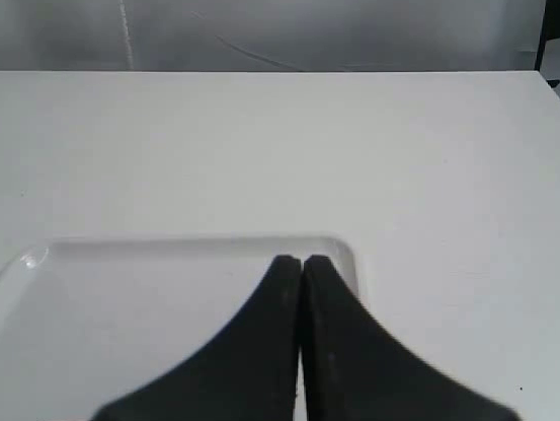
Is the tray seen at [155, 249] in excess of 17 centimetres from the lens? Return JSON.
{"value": true}

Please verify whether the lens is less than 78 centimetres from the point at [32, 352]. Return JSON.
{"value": true}

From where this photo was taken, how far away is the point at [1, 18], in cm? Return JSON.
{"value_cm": 77}

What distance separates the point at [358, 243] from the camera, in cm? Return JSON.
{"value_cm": 41}

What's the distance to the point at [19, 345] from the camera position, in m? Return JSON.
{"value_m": 0.34}

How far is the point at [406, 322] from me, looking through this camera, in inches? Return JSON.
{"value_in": 14}

